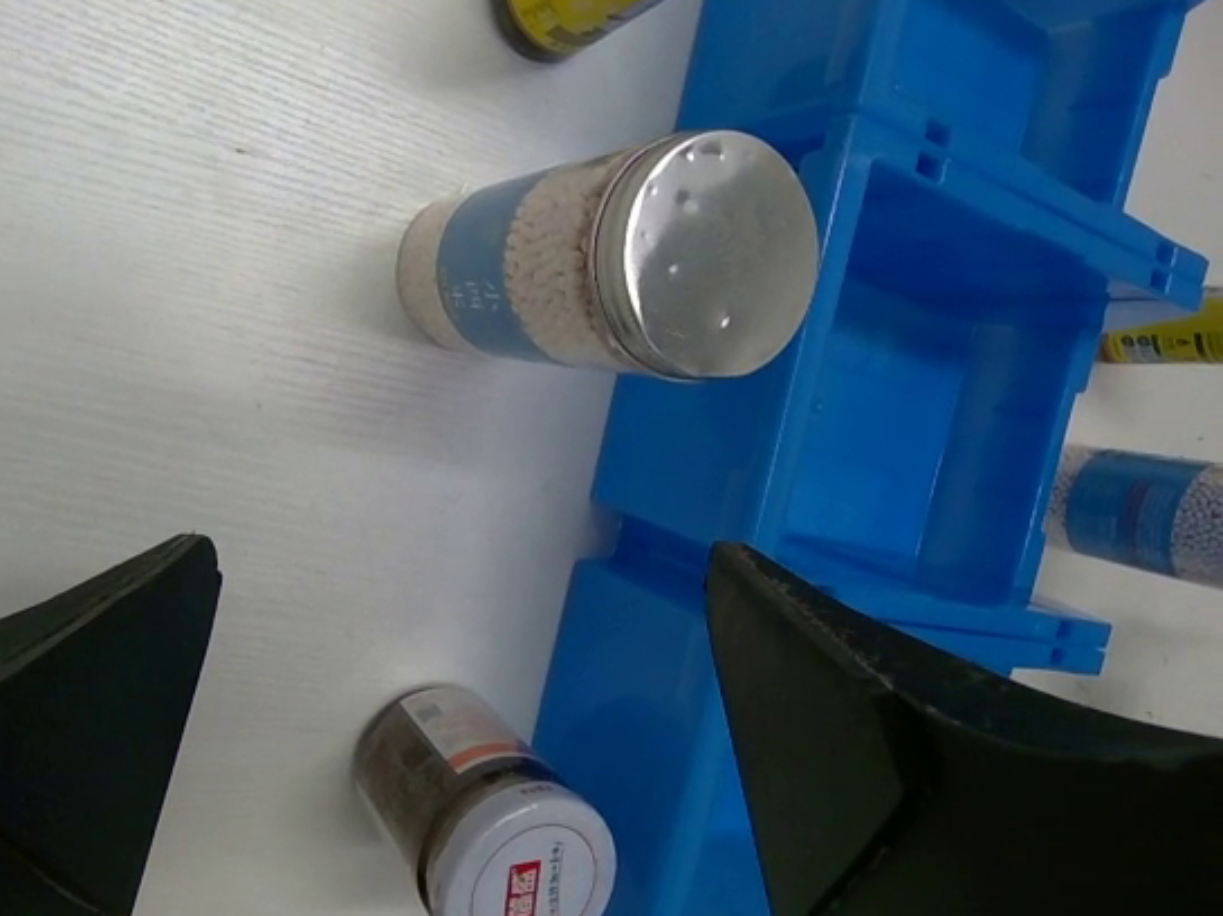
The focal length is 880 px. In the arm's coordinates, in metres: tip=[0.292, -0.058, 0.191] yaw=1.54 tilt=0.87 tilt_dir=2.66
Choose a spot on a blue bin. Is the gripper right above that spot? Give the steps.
Blue bin: at (950, 70)
Going straight down, the gripper lands at: (245, 450)
Offset right in the image ≈ 0.335 m
Offset up in the image ≈ 0.167 m
Image right, in the arm's axes = (cos(yaw), sin(yaw)) = (cos(1.54), sin(1.54)) = (0.031, 1.000)
Image up, in the arm's axes = (-sin(yaw), cos(yaw)) = (-1.000, 0.031)
Move = offset right × image right + offset up × image up = 0.335 × (0.031, 1.000) + 0.167 × (-1.000, 0.031) = (-0.157, 0.340) m
Goal = tip + move = (0.292, -0.058) + (-0.157, 0.340) = (0.135, 0.282) m
Distance to move = √((-0.157)² + 0.340²) = 0.374 m
Lined up (within 0.02 m)? 0.374 ≥ 0.02, so no
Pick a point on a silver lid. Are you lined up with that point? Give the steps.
Silver lid: at (707, 236)
Going straight down, the gripper lands at: (245, 450)
Offset right in the image ≈ 0.075 m
Offset up in the image ≈ 0.060 m
Image right, in the arm's axes = (cos(yaw), sin(yaw)) = (cos(1.54), sin(1.54)) = (0.031, 1.000)
Image up, in the arm's axes = (-sin(yaw), cos(yaw)) = (-1.000, 0.031)
Move = offset right × image right + offset up × image up = 0.075 × (0.031, 1.000) + 0.060 × (-1.000, 0.031) = (-0.058, 0.077) m
Goal = tip + move = (0.292, -0.058) + (-0.058, 0.077) = (0.234, 0.019) m
Distance to move = √((-0.058)² + 0.077²) = 0.096 m
Lined up (within 0.02 m)? 0.096 ≥ 0.02, so no
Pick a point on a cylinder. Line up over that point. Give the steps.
Cylinder: at (508, 854)
Going straight down, the gripper lands at: (245, 450)
Offset right in the image ≈ 0.056 m
Offset up in the image ≈ -0.117 m
Image right, in the arm's axes = (cos(yaw), sin(yaw)) = (cos(1.54), sin(1.54)) = (0.031, 1.000)
Image up, in the arm's axes = (-sin(yaw), cos(yaw)) = (-1.000, 0.031)
Move = offset right × image right + offset up × image up = 0.056 × (0.031, 1.000) + (-0.117) × (-1.000, 0.031) = (0.119, 0.052) m
Goal = tip + move = (0.292, -0.058) + (0.119, 0.052) = (0.411, -0.006) m
Distance to move = √(0.119² + 0.052²) = 0.130 m
Lined up to begin with (within 0.02 m)? 0.130 ≥ 0.02, so no
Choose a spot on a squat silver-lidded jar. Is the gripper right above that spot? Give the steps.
Squat silver-lidded jar: at (663, 259)
Going straight down, the gripper lands at: (245, 450)
Offset right in the image ≈ 0.063 m
Offset up in the image ≈ 0.054 m
Image right, in the arm's axes = (cos(yaw), sin(yaw)) = (cos(1.54), sin(1.54)) = (0.031, 1.000)
Image up, in the arm's axes = (-sin(yaw), cos(yaw)) = (-1.000, 0.031)
Move = offset right × image right + offset up × image up = 0.063 × (0.031, 1.000) + 0.054 × (-1.000, 0.031) = (-0.052, 0.065) m
Goal = tip + move = (0.292, -0.058) + (-0.052, 0.065) = (0.240, 0.007) m
Distance to move = √((-0.052)² + 0.065²) = 0.083 m
Lined up (within 0.02 m)? 0.083 ≥ 0.02, so no
